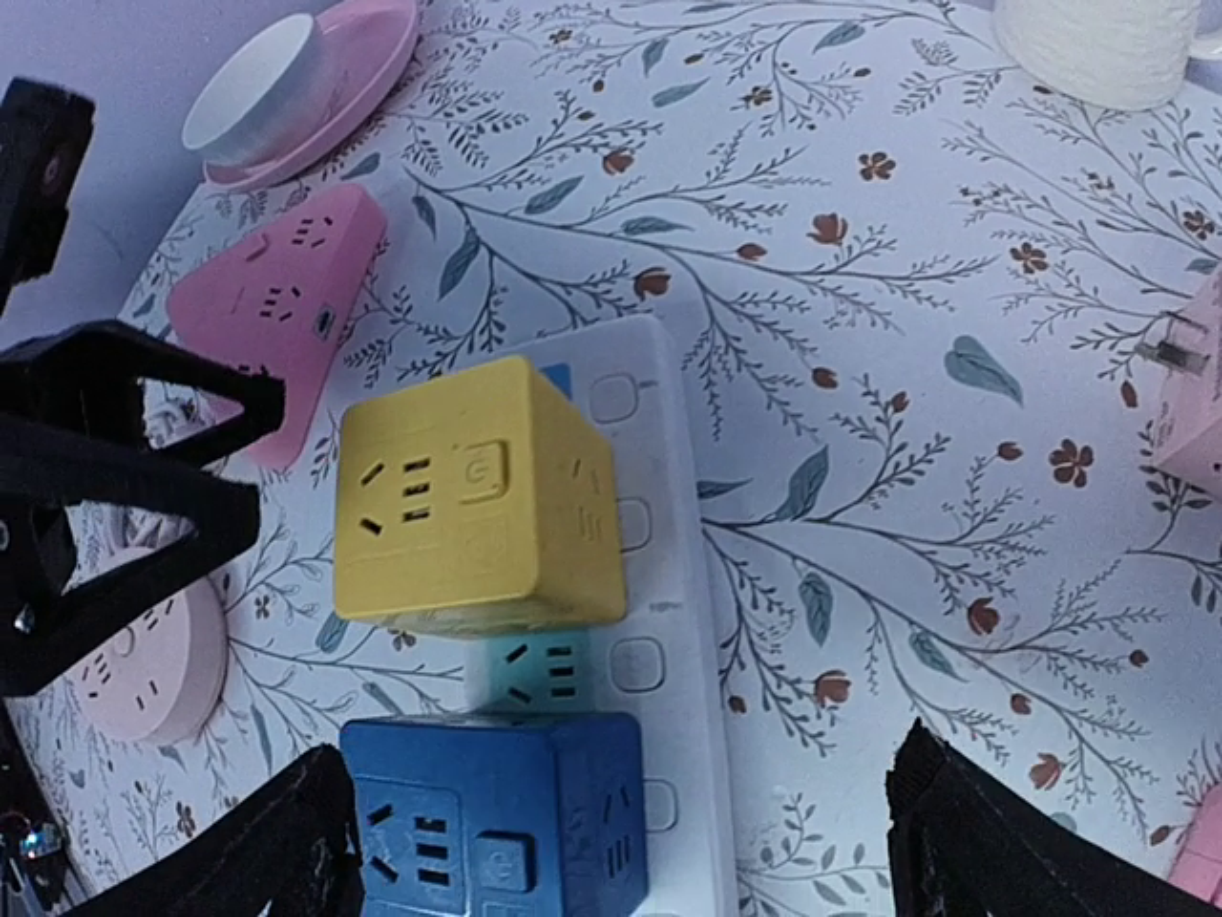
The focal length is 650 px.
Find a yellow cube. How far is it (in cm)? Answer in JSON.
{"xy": [478, 524], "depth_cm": 14.2}
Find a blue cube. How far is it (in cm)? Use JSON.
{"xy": [493, 816], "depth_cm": 12.0}
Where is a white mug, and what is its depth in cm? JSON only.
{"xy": [1110, 52], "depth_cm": 18.0}
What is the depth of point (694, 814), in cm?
16.1
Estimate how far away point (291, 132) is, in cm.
33.8
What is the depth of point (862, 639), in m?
0.188
